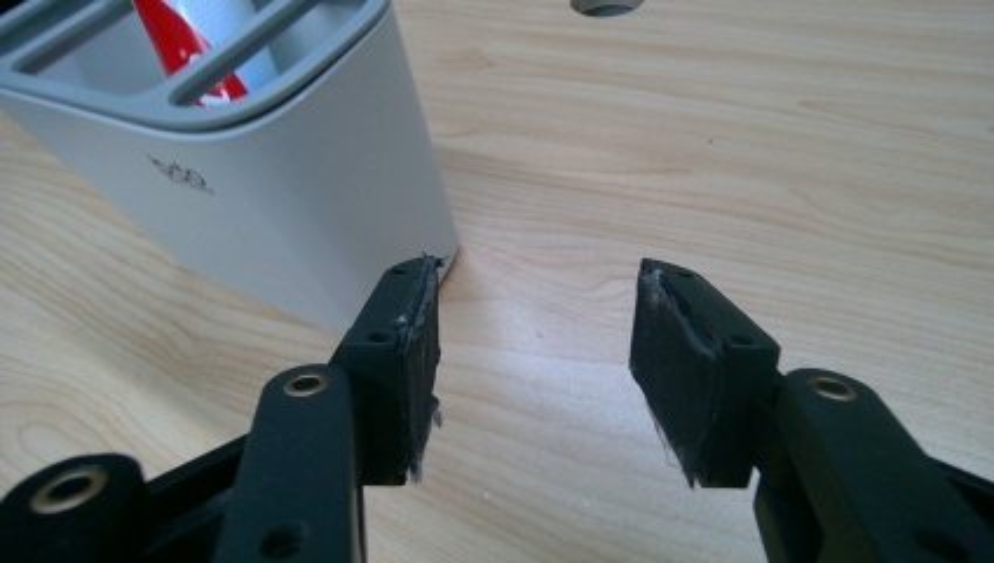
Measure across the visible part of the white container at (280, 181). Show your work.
True span ~ 13.6 cm
Opposite edges: (69, 165), (434, 165)
Span in the image = 434 - 69 = 365 px
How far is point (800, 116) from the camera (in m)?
0.247
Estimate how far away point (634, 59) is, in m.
0.296
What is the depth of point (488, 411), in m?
0.186
